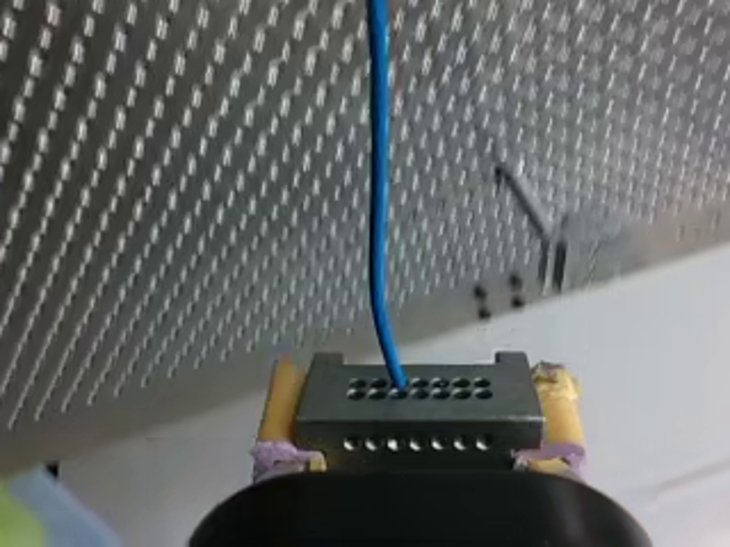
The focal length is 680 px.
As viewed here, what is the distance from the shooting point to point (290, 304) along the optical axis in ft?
1.607

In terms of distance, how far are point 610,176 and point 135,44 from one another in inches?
12.17

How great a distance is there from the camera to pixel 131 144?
14.63 inches

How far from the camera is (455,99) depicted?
1.294ft

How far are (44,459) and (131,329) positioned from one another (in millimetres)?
166

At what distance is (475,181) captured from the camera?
0.443 m

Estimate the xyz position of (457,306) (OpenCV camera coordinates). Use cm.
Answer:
(7.3, 2.6, 53.4)

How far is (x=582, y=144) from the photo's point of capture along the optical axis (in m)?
0.440

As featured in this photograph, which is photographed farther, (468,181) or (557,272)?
(557,272)

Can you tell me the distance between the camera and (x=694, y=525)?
3.280 ft

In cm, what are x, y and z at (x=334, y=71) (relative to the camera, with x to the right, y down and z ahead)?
(-1.6, -10.6, 36.6)

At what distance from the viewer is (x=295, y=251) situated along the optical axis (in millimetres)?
455

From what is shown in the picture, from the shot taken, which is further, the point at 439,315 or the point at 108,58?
the point at 439,315

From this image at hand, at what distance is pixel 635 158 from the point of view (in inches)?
18.12

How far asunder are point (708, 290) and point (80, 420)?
0.560 metres

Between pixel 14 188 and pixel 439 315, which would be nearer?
pixel 14 188

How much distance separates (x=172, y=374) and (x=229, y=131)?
0.218 metres
